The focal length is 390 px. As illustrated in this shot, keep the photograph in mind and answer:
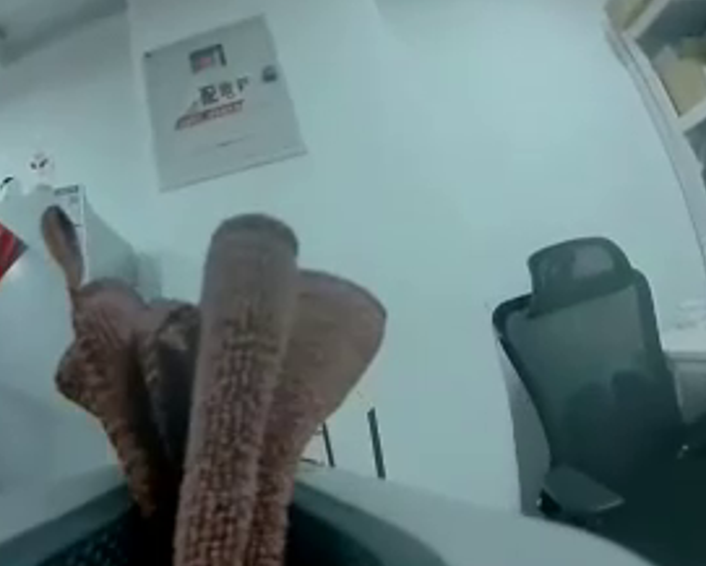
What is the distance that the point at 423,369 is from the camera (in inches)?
42.86

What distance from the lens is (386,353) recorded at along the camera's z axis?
108.5cm

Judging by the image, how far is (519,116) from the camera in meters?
1.435

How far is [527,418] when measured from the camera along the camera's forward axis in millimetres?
1119

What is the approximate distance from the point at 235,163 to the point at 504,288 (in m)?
0.946

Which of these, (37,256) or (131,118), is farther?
(131,118)

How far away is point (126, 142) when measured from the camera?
1.310m

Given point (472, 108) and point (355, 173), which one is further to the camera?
point (472, 108)

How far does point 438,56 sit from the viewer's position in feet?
4.732

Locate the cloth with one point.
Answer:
(207, 436)

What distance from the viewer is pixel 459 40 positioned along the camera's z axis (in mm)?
1462

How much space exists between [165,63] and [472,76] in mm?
1146

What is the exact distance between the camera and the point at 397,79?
1.183 m

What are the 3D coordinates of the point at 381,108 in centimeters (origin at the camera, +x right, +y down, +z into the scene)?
(10.7, -52.5, 116.6)

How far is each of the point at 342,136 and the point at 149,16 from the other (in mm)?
913

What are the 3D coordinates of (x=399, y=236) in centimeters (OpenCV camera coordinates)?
(13.2, -12.9, 112.4)

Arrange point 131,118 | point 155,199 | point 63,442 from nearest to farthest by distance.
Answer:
point 63,442 < point 155,199 < point 131,118

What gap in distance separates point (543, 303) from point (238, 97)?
42.68 inches
